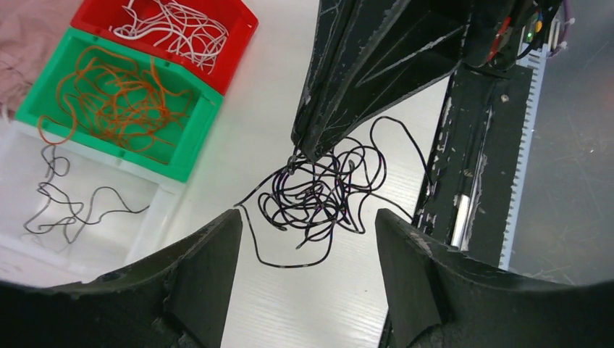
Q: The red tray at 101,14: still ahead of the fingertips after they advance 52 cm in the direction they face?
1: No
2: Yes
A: 1
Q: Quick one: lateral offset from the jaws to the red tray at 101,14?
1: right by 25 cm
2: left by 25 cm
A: 2
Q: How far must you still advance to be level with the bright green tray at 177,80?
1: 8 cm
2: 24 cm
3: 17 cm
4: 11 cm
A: 2
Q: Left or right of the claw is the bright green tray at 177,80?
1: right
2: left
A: 2
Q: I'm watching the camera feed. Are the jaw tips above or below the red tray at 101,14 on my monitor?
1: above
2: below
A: 2
